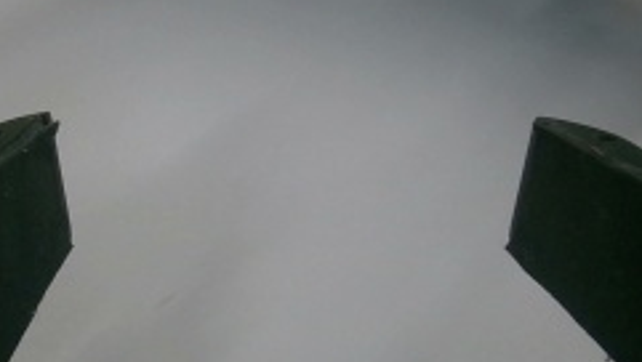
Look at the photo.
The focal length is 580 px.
The surface at <638, 123> is further than the surface at <563, 315> by how much in inches?
2.7
how far past the surface at <126, 344> is the surface at <419, 296>, depth-wise
Answer in inches.
1.7
Need to know if the surface at <486, 227> is further from the camera than the surface at <134, 184>.
Yes.
Distance from the surface at <486, 227> to the surface at <134, 184> in inches?
5.1
Along the viewing direction, how far away is the surface at <398, 182> in inches?
8.4
Please determine how far apart the surface at <419, 296> and the surface at <398, 182> are. Answer in inches.
1.7
